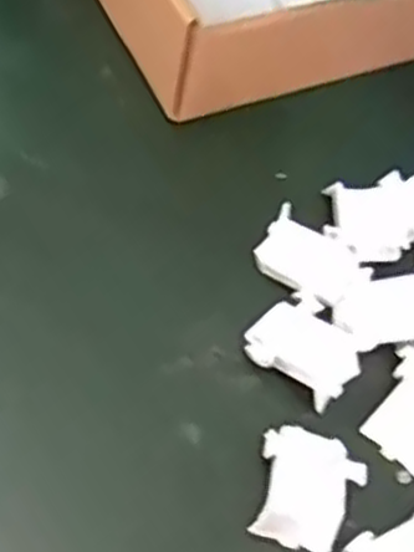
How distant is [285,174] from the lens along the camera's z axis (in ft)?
1.133

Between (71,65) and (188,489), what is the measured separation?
0.638 feet

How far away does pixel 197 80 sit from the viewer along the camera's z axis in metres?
0.332

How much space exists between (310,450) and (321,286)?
6.1 cm

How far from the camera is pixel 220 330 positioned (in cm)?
30.6

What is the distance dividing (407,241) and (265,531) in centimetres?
11.7

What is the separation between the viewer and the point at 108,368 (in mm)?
291

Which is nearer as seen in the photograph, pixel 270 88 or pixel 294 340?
pixel 294 340

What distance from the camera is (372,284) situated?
31.6 cm

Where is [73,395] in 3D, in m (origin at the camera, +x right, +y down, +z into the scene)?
(-0.042, 0.038, 0.284)

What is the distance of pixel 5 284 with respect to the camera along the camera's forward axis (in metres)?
0.298

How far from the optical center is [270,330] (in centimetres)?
30.2

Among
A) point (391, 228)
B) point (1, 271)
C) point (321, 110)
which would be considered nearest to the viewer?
point (1, 271)

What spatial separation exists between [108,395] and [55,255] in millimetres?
57

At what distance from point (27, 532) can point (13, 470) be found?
0.061ft

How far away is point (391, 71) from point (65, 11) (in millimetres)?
144

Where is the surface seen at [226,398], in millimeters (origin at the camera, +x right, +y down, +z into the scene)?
(6, 39, 293)

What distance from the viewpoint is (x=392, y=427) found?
0.956 ft

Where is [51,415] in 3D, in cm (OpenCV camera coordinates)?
(-4.9, 4.3, 28.0)

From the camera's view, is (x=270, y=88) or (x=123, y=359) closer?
(x=123, y=359)

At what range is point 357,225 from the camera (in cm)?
32.8

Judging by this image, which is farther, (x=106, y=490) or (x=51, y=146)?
(x=51, y=146)

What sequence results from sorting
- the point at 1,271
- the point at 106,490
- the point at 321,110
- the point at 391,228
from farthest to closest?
the point at 321,110 → the point at 391,228 → the point at 1,271 → the point at 106,490
